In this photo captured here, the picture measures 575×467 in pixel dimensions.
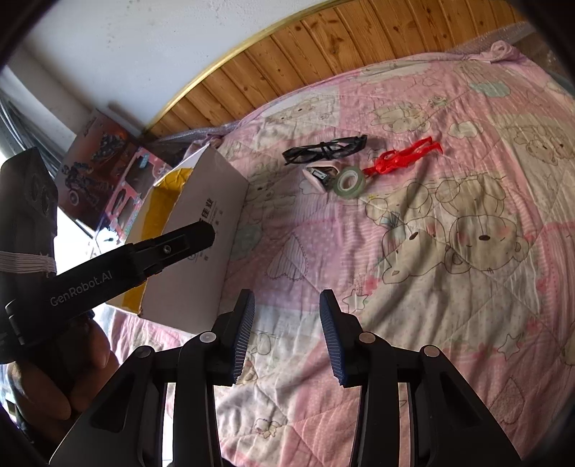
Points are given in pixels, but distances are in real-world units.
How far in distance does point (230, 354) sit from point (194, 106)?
80.9 centimetres

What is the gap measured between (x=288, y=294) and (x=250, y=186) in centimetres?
25.3

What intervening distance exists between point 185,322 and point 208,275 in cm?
8.1

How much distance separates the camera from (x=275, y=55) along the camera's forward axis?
1.482 feet

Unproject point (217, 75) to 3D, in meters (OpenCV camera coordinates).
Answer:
(-0.202, -0.497, 0.520)

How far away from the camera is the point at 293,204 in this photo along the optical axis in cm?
33.7

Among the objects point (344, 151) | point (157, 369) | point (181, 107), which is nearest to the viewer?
point (157, 369)

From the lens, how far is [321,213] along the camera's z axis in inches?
11.72

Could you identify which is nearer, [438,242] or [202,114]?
[438,242]

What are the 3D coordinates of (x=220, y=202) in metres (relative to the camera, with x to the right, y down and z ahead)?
(-0.106, -0.061, 0.357)

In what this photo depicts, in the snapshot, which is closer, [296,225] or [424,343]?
[424,343]

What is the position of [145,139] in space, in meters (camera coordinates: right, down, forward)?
(-0.624, -0.446, 0.782)

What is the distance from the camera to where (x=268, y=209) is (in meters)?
0.362

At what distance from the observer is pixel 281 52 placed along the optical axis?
0.440 meters

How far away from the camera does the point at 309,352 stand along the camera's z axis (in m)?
0.210

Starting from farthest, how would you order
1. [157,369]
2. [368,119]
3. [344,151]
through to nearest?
[368,119], [344,151], [157,369]

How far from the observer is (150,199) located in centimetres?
45.6

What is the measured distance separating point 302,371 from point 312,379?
1.4 centimetres

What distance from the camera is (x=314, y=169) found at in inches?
12.87

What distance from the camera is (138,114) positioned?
65.9cm

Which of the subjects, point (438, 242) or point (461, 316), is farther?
point (438, 242)

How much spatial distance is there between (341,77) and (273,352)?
629mm

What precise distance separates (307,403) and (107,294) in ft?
0.681
